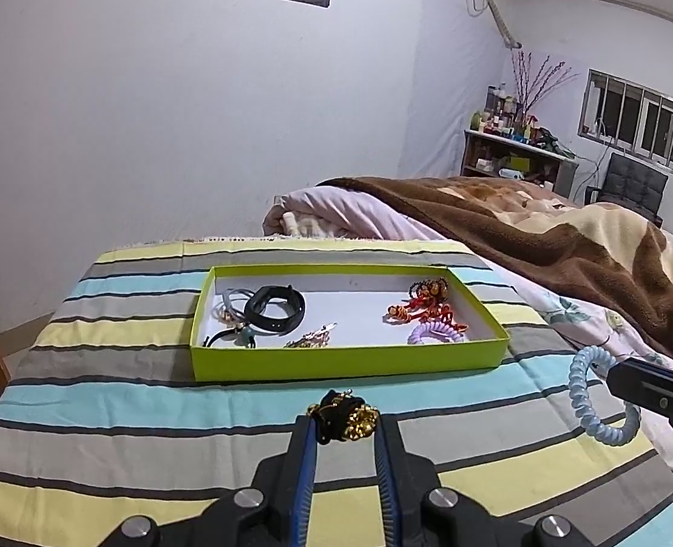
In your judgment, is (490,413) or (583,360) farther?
(490,413)

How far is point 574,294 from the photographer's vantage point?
61.1 cm

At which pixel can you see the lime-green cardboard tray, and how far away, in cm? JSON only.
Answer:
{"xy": [349, 360], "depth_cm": 28.9}

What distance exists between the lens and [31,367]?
25.6 centimetres

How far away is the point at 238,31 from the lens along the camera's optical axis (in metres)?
1.169

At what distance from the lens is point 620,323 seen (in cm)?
51.2

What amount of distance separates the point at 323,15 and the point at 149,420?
1.668 metres

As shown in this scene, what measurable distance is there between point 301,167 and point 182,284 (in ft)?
4.282

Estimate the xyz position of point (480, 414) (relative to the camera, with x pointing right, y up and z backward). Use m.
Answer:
(0.118, -0.111, -0.271)

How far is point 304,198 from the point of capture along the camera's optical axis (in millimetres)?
844

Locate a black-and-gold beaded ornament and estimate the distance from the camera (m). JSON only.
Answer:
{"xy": [349, 421], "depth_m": 0.115}

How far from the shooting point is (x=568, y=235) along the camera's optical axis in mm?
742

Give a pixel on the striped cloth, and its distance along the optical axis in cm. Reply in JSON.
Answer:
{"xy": [107, 459], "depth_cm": 19.6}

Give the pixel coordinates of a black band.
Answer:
[277, 307]

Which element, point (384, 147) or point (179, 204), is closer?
point (179, 204)

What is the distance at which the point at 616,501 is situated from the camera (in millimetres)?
183

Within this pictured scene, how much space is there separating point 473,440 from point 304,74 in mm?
1560

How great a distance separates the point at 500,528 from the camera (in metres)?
0.058

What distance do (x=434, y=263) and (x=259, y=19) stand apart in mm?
1269

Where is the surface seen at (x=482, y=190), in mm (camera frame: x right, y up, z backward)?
(453, 273, -1097)

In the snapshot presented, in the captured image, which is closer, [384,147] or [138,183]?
[138,183]
